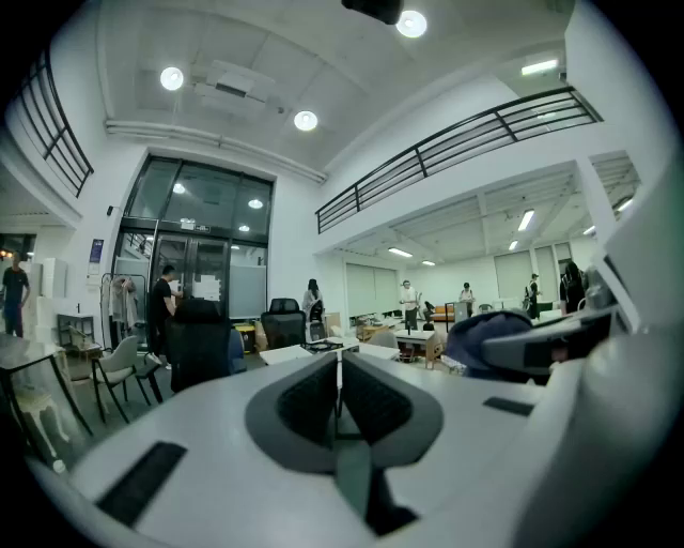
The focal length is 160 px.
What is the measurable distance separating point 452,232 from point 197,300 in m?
4.794

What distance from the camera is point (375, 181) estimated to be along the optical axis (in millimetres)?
3002

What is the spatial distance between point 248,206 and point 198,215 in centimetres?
124.0

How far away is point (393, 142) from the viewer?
2.728 meters

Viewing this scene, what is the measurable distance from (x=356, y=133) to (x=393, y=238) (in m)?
2.816

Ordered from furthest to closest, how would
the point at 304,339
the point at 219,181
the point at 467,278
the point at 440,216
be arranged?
1. the point at 467,278
2. the point at 219,181
3. the point at 440,216
4. the point at 304,339

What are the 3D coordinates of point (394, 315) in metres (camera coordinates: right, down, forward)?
(2.418, 1.789, 6.696)

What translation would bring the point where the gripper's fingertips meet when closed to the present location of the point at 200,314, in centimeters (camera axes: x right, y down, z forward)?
(-104.6, 24.6, 85.8)

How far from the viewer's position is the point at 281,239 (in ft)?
12.538

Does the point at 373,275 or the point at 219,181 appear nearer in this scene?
the point at 219,181

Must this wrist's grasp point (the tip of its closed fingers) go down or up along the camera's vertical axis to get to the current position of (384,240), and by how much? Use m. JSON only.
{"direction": "up", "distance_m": 0.940}

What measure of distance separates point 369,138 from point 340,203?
5.980 feet

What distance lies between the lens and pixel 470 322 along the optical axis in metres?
0.145

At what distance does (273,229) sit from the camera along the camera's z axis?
12.144 ft

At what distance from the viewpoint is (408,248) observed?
477.8 centimetres

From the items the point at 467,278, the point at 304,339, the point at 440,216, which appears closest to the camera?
the point at 304,339

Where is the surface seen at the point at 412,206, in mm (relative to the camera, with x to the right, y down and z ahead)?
(1125, -1057, 2266)

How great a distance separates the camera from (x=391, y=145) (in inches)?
109.14

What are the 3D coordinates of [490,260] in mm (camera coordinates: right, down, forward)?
(5694, -513, 4778)

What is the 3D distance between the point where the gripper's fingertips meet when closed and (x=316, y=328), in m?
3.175

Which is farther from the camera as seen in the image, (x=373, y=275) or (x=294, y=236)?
(x=373, y=275)

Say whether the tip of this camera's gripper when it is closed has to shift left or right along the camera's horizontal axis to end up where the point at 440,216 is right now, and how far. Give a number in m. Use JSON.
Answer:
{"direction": "right", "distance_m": 2.023}

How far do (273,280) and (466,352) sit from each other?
3807 millimetres

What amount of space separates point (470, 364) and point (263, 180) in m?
5.237

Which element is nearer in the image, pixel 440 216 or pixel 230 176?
pixel 440 216

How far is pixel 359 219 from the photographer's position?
10.176 ft

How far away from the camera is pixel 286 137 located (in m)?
3.225
